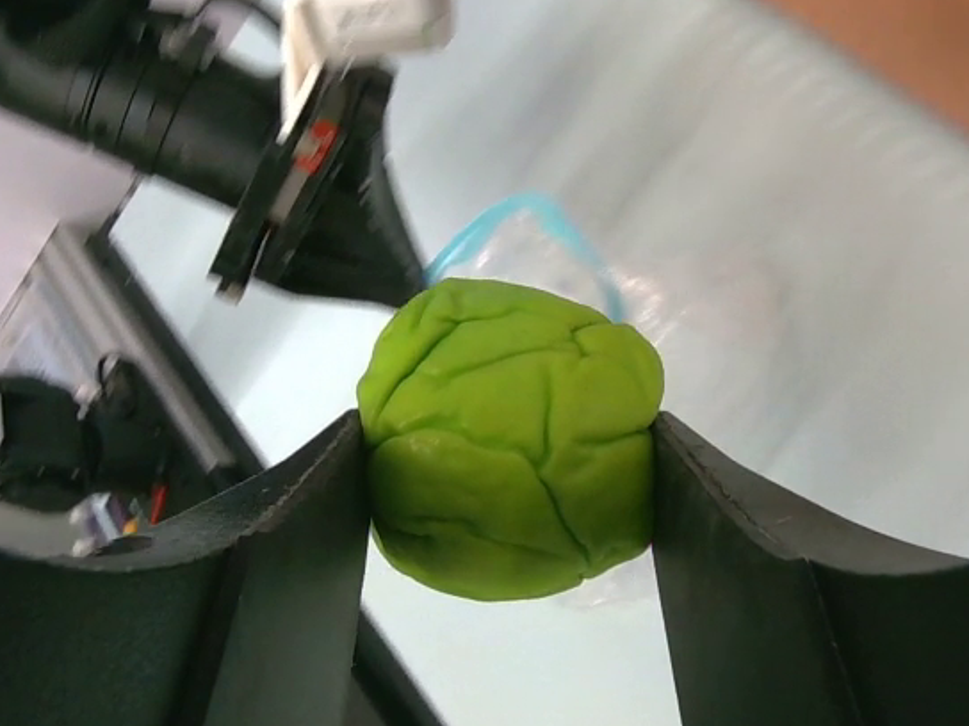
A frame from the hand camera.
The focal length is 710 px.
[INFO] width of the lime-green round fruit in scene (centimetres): 6
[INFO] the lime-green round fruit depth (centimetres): 13
